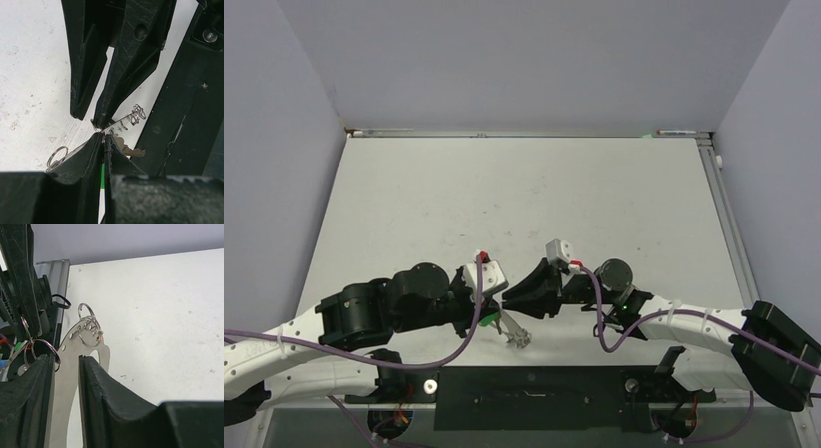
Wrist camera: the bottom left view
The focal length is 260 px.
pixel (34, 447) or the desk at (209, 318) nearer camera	pixel (34, 447)
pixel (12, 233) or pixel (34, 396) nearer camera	pixel (34, 396)
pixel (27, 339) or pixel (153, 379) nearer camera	pixel (27, 339)
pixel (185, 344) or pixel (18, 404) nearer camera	pixel (18, 404)
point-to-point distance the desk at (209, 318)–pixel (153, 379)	17.2 cm
